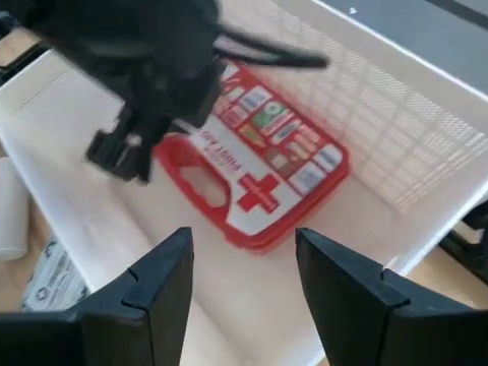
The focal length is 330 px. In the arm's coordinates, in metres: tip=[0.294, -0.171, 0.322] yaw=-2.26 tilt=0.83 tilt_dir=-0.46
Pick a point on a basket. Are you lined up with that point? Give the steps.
Basket: at (434, 140)
Going straight down, the gripper lands at: (292, 314)
Offset right in the picture ≈ 0.138 m
Offset up in the picture ≈ 0.125 m
Picture right, in the arm's axes = (cos(yaw), sin(yaw)) = (cos(-2.26), sin(-2.26)) = (-0.636, -0.772)
Picture up, in the arm's axes = (-sin(yaw), cos(yaw)) = (0.772, -0.636)
Move = offset right · picture right + offset up · picture up = 0.138 · (-0.636, -0.772) + 0.125 · (0.772, -0.636) = (0.009, -0.186) m
Goal = tip + move = (0.294, -0.171) + (0.009, -0.186) = (0.303, -0.357) m
Distance to move = √(0.009² + (-0.186)²) = 0.186 m
Lined up (within 0.02 m)? 0.186 ≥ 0.02, so no
